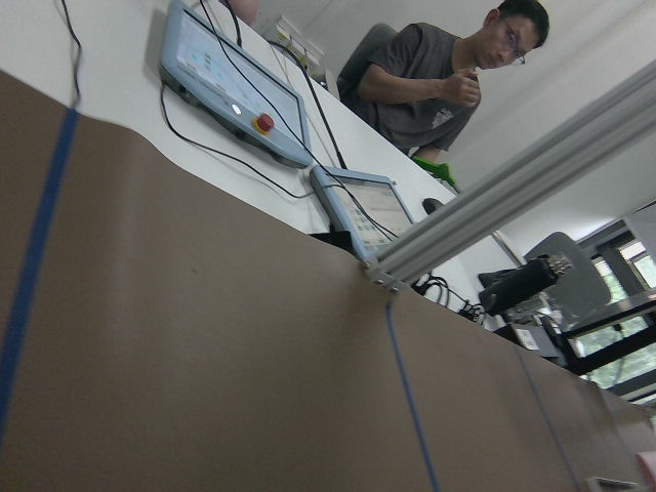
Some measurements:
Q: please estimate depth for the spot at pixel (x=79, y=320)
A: Estimated at 0.311 m.
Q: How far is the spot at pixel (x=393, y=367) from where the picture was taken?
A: Around 0.553 m.
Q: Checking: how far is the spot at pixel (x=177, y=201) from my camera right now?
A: About 0.439 m from the camera.
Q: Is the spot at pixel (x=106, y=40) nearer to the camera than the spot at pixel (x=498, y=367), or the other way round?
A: Pretty sure it's the spot at pixel (x=106, y=40).
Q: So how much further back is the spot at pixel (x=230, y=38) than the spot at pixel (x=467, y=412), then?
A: 0.331 m behind.
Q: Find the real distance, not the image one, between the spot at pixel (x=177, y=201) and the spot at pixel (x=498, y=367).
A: Somewhere around 0.594 m.
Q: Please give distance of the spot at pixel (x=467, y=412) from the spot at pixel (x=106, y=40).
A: ~0.708 m
